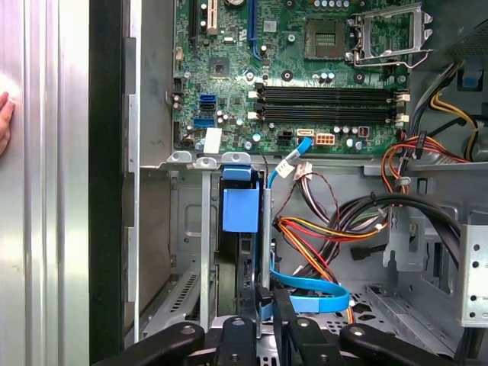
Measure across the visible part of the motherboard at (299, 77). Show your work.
True size ≈ 24.1 cm
Edge pixels: (174, 77), (407, 77)
Apparent size = 407 - 174 = 233 px
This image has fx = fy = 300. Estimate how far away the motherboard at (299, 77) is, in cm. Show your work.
Distance from the camera = focal length × true size / apparent size = 300 × 24.1 / 233 = 31.0 cm
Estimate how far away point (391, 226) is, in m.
0.28
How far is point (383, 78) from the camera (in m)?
0.31
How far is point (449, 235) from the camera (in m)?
0.22
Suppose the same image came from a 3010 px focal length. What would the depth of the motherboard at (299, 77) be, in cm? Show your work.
Distance from the camera = focal length × true size / apparent size = 3010 × 24.1 / 233 = 311.3 cm
